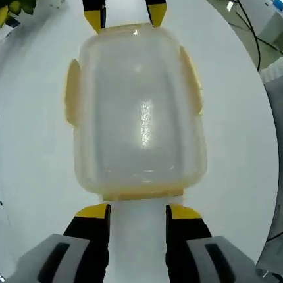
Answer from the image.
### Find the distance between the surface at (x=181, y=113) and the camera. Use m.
0.180 m

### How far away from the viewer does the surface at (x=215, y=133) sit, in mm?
176 mm

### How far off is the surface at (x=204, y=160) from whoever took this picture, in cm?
17.2 cm

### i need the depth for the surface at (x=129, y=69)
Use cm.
19.0 cm

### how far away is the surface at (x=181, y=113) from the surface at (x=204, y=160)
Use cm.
7.0 cm

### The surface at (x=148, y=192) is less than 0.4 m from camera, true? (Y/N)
Y

